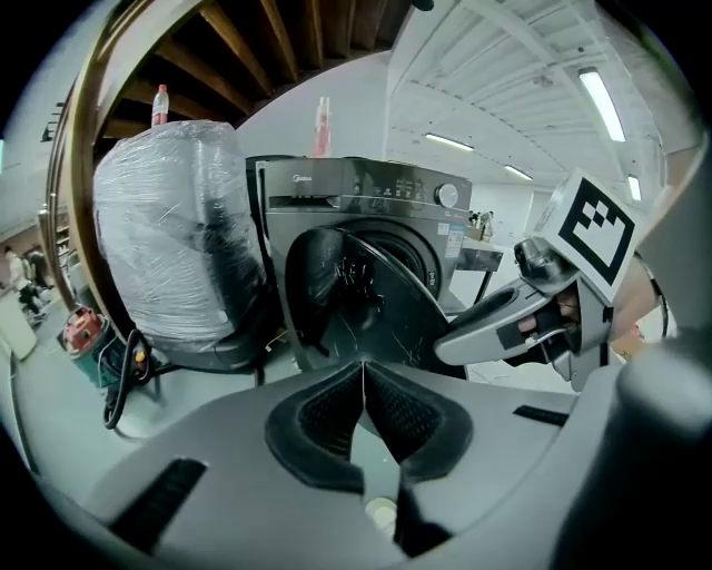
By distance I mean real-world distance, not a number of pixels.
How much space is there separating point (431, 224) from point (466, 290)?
6.221 feet

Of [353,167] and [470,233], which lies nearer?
[353,167]

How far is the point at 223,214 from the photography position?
1.692ft

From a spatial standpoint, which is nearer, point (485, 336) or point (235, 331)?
point (485, 336)

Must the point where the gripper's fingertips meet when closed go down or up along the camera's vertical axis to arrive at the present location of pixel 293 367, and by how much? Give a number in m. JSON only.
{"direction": "down", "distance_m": 0.383}

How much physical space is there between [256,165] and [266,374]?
4.398ft

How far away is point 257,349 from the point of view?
0.716m

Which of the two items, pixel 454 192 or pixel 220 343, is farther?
pixel 220 343

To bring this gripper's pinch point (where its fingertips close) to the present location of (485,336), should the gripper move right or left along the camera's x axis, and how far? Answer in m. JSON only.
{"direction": "right", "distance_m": 0.087}

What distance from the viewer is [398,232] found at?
446mm

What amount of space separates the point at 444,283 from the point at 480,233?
4739 millimetres

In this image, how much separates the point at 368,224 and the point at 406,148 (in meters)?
4.961

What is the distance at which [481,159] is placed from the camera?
3226mm

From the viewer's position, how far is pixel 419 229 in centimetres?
44.8

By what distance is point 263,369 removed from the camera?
72.5 centimetres

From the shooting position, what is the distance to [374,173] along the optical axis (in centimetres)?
37.1

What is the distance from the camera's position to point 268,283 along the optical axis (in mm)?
983

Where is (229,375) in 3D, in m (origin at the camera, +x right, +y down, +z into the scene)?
(-0.641, 0.472, 0.653)

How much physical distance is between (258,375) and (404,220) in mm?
911

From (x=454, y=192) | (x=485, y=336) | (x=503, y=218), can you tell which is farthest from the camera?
(x=503, y=218)

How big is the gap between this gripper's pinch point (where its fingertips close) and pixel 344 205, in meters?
0.387

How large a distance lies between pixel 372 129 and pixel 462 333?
200.7cm

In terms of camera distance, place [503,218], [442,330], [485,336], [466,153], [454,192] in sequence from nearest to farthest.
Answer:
[485,336] → [442,330] → [454,192] → [466,153] → [503,218]

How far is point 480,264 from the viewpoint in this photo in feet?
3.155

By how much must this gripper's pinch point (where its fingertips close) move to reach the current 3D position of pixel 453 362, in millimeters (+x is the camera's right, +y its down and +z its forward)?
(72, 13, 10)

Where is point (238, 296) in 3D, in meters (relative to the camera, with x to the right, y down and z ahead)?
(-0.515, 0.064, 0.634)

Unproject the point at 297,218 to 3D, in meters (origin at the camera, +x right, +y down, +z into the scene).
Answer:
(-0.159, -0.168, 0.414)
